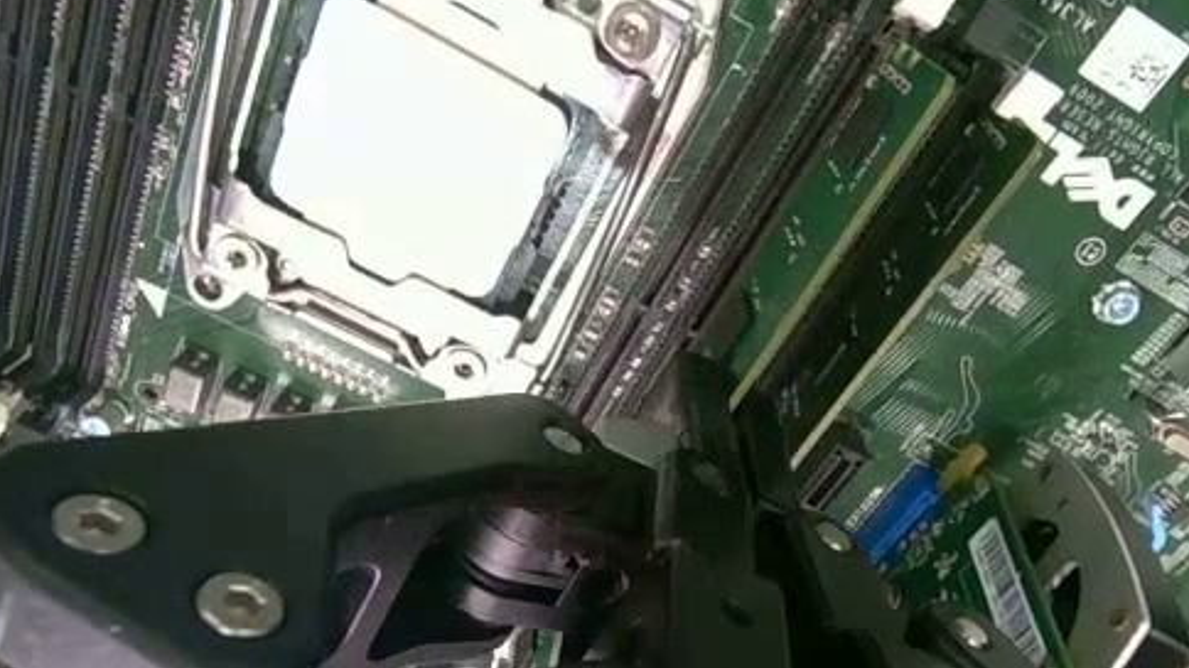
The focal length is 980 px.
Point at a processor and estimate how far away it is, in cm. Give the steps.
Pixel: (416, 141)
Edges: (292, 92), (528, 224)
Size in the image = sqrt((528 - 292)^2 + (224 - 92)^2) = 270 px
Actual size ≈ 4.4 cm
Distance = focal length * actual size / size in the image = 980 * 4.4 / 270 = 16.0 cm
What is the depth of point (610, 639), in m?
0.101
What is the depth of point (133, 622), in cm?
6.6
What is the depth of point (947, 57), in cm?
14.3
